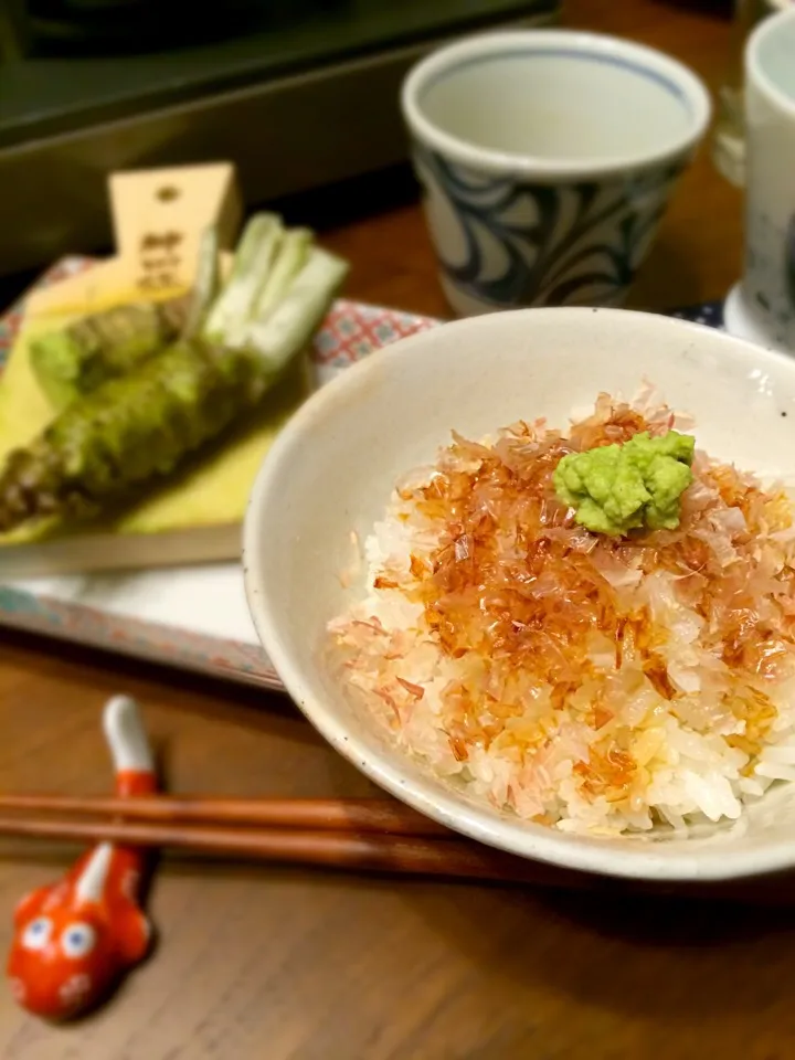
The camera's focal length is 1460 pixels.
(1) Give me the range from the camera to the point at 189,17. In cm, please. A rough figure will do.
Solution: The z-distance from the camera to the point at 189,17 is 40 cm.
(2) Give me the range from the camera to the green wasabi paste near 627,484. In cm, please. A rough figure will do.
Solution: The z-distance from the camera to the green wasabi paste near 627,484 is 25 cm.
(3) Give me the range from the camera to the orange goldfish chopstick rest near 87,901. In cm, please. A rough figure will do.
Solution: The z-distance from the camera to the orange goldfish chopstick rest near 87,901 is 27 cm.
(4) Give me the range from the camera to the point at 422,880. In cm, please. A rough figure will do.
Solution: The z-distance from the camera to the point at 422,880 is 28 cm.
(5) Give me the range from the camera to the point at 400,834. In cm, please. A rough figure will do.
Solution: The z-distance from the camera to the point at 400,834 is 27 cm.
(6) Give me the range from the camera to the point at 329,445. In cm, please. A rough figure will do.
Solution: The z-distance from the camera to the point at 329,445 is 28 cm.
